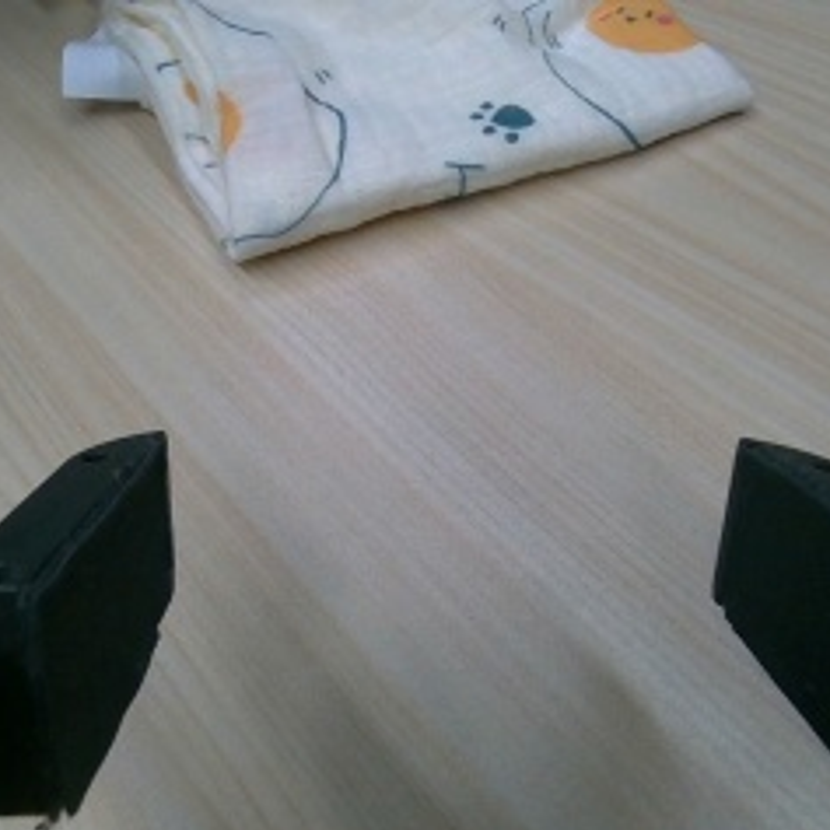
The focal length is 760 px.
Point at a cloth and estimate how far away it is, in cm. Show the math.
Position in the image: (348, 110)
Endpoints: (162, 129), (688, 129)
Size in pixels = 688 - 162 = 526 px
True size ~ 13.5 cm
Depth = focal length * true size / size in pixels = 760 * 13.5 / 526 = 19.5 cm
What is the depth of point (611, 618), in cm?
12.8
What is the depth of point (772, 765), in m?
0.114
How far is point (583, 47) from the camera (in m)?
0.202
